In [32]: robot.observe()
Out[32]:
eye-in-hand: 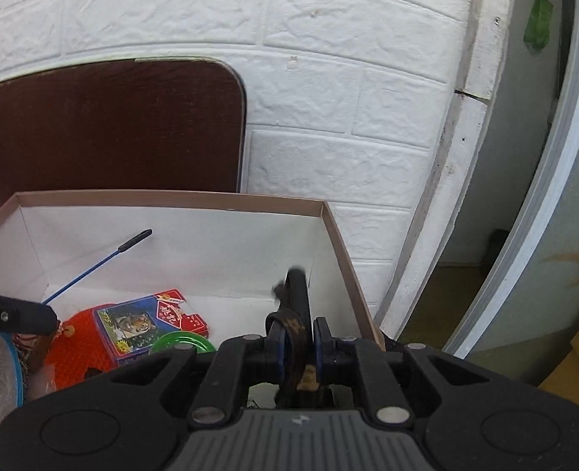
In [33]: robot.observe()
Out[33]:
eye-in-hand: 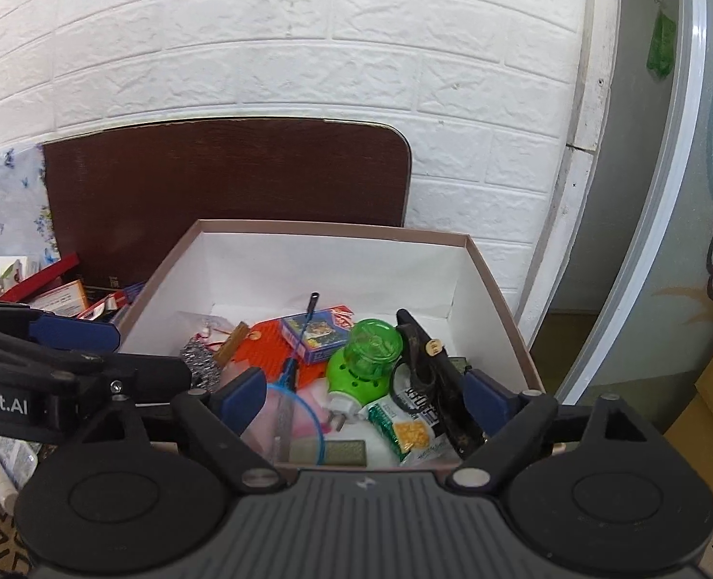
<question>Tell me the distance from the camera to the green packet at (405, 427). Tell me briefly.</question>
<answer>That's 27.6cm.</answer>
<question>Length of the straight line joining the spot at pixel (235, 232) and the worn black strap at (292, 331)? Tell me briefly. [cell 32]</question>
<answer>Approximately 15.7cm.</answer>
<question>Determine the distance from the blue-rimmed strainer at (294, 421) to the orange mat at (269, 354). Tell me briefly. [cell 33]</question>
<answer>Approximately 8.2cm.</answer>
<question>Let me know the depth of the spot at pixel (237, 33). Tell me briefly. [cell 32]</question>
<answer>That's 22.5cm.</answer>
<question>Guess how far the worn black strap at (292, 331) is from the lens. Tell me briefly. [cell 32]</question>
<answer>Depth: 11.5cm.</answer>
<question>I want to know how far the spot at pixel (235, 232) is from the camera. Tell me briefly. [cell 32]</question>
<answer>Close to 26.0cm.</answer>
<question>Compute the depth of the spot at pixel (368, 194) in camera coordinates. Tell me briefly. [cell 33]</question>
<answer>The depth is 35.6cm.</answer>
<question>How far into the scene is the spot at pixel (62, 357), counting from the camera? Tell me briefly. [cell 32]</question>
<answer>It's roughly 18.7cm from the lens.</answer>
